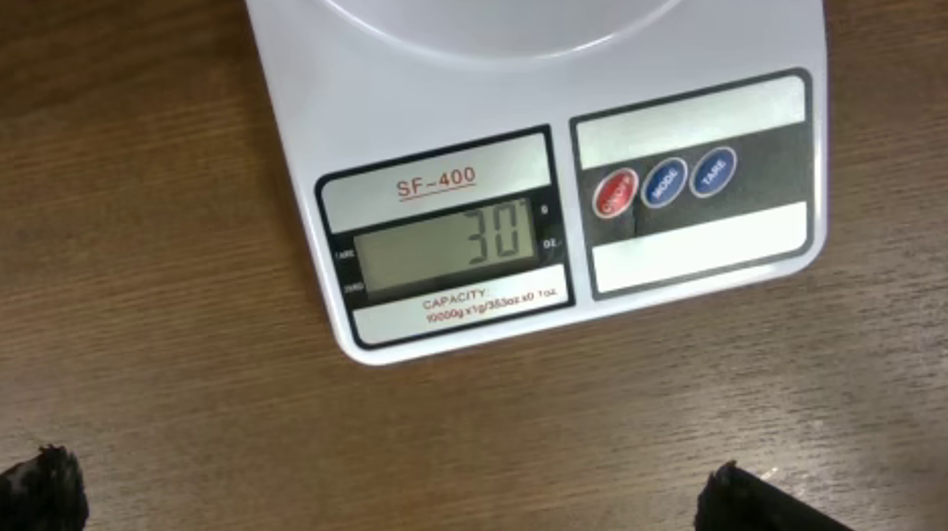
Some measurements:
1. Could you work out how far sideways the hand needs to shift to line up with the scale display @ <471, 241>?
Right by 2.0 centimeters.
2. Depth estimate for the scale display @ <471, 241>, please.
19.4 centimeters.
